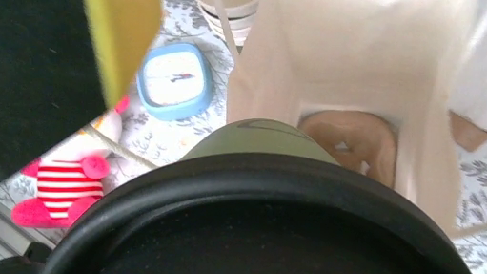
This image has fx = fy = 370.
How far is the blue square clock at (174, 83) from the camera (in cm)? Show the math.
True size ≈ 10.1 cm
Endpoints: (174, 43), (174, 120)
Apparent size = 120 − 43 = 77 px
Depth = focal length × true size ÷ apparent size = 370 × 10.1 ÷ 77 = 48.5 cm
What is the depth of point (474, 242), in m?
0.403
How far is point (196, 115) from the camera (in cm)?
50.2
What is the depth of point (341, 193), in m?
0.057
